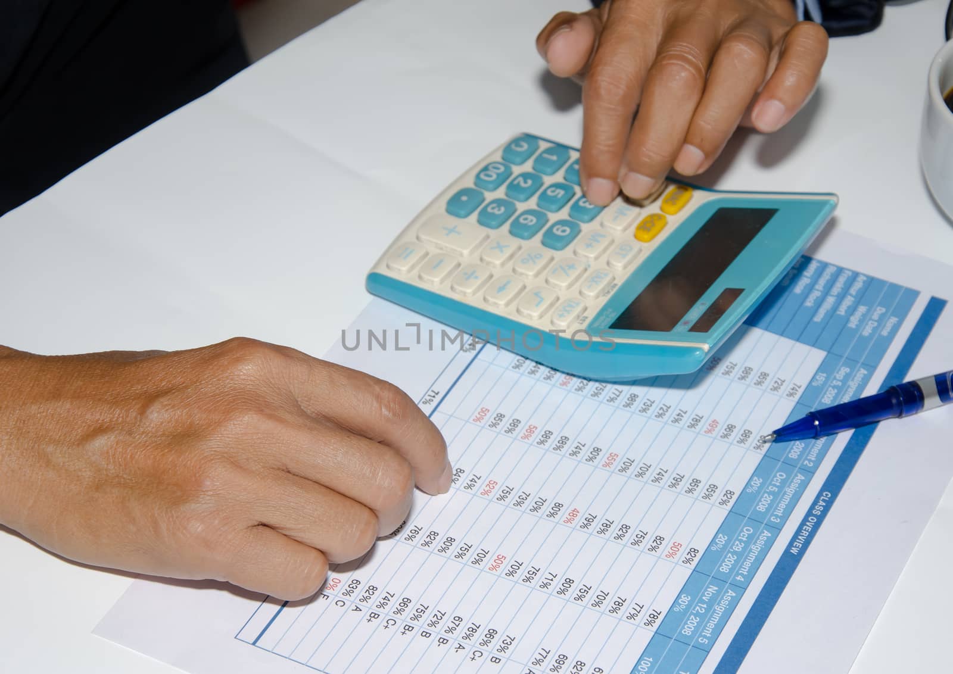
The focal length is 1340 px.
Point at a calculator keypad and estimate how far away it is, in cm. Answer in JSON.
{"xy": [533, 238], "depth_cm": 48.1}
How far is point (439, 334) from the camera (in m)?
0.47
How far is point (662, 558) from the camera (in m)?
0.41
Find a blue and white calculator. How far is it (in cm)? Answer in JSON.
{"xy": [592, 263], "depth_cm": 47.1}
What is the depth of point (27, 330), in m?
0.48
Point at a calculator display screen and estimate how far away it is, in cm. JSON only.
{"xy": [695, 274], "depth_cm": 45.7}
